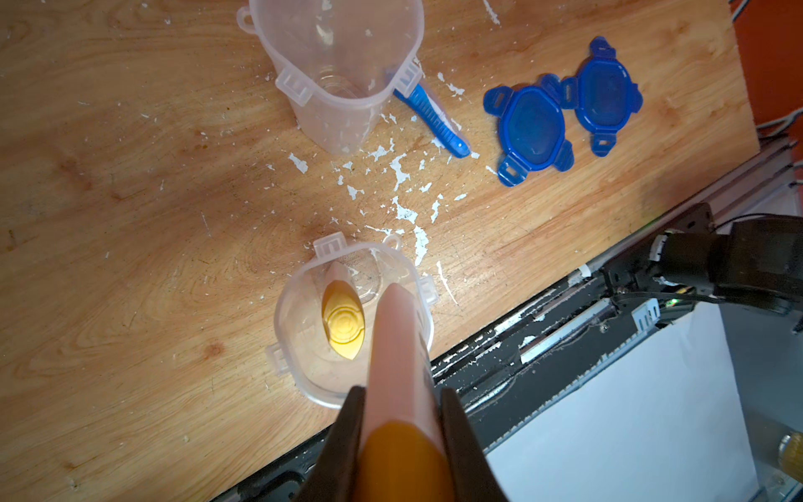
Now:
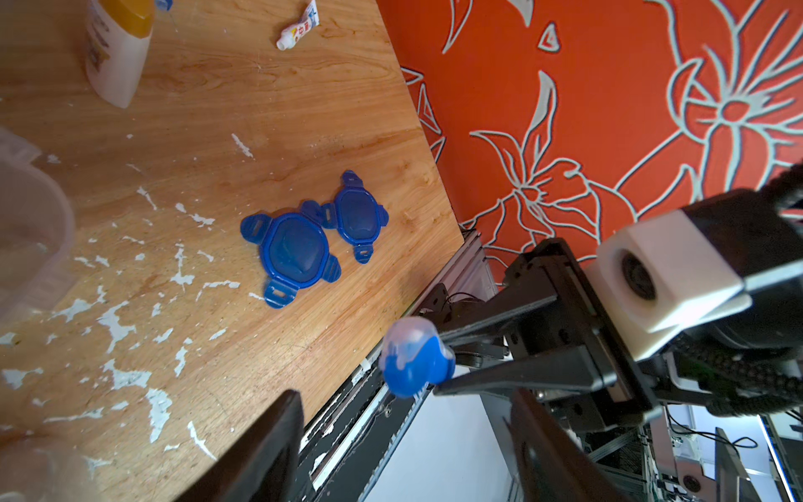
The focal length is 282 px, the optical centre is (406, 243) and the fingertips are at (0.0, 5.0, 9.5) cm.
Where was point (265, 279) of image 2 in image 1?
[500, 155]
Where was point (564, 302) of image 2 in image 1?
out of view
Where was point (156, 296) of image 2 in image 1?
[422, 153]
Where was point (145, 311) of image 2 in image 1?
[415, 165]
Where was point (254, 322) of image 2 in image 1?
[487, 194]
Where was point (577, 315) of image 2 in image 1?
out of view
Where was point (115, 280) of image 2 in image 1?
[399, 135]
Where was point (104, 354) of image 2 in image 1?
[393, 191]
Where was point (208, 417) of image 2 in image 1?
[449, 263]
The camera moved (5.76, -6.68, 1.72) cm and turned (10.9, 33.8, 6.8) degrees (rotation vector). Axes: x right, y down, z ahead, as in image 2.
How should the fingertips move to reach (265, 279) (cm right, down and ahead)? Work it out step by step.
Match in image 1: (500, 155)
Lens distortion: small, but non-square pixels can throw off triangulation
Estimated depth ≈ 31.4 cm
Right of the camera ≈ -15.7 cm
Down from the camera ≈ 3.8 cm
From the fingertips = (right, down, depth) − fingertips = (-15.7, 3.8, 31.4) − (0.0, 5.0, 9.5) = (-15.7, -1.2, 21.9) cm
Would closing now pinch that exact spot? no
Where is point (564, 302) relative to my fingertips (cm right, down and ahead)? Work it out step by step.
Match in image 1: out of view, so can't triangulate
Estimated depth ≈ 17.1 cm
Right of the camera ≈ 9.6 cm
Down from the camera ≈ 3.4 cm
From the fingertips = (right, down, depth) − fingertips = (9.6, 3.4, 17.1) − (0.0, 5.0, 9.5) = (9.6, -1.6, 7.6) cm
Would closing now pinch that exact spot? no
